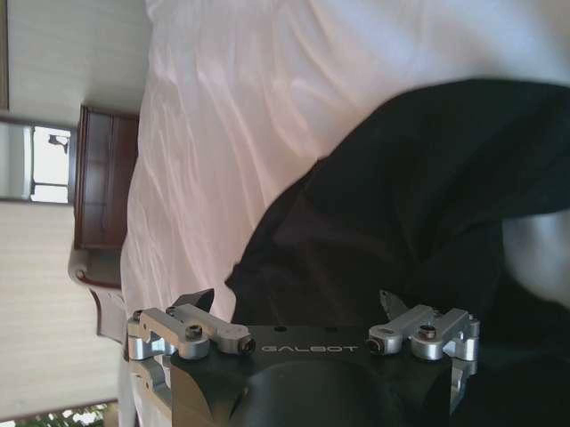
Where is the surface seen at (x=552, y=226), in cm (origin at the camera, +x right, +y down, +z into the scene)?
(11.1, 0.4, 14.1)

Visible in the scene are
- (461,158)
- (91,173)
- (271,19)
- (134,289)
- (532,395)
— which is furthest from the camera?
(91,173)

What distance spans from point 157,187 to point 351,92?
0.740 metres

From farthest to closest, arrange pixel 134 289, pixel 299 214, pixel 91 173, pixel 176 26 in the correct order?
pixel 91 173 → pixel 134 289 → pixel 176 26 → pixel 299 214

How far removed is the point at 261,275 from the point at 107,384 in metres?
4.394

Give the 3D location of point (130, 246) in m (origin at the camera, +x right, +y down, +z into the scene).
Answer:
(-0.568, 0.115, 1.312)

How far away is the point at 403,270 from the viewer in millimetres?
199

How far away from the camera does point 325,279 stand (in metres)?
0.259

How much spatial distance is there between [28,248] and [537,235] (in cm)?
374.7

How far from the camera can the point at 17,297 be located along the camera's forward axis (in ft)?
10.344

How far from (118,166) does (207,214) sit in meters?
2.546

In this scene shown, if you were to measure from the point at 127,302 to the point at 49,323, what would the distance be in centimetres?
277.3

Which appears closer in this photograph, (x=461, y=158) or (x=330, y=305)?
(x=461, y=158)

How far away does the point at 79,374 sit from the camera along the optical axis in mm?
3671

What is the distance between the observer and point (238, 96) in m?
0.442

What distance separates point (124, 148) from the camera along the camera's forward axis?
106.38 inches

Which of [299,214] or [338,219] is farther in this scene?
[299,214]

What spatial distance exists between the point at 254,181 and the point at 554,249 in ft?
0.974

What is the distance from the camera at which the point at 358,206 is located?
22.6 centimetres

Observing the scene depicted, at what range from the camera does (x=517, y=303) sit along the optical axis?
15.1cm

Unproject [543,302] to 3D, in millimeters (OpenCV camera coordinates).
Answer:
(108, 35, 143)

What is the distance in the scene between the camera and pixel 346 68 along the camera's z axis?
24.8cm

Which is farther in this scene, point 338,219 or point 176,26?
point 176,26
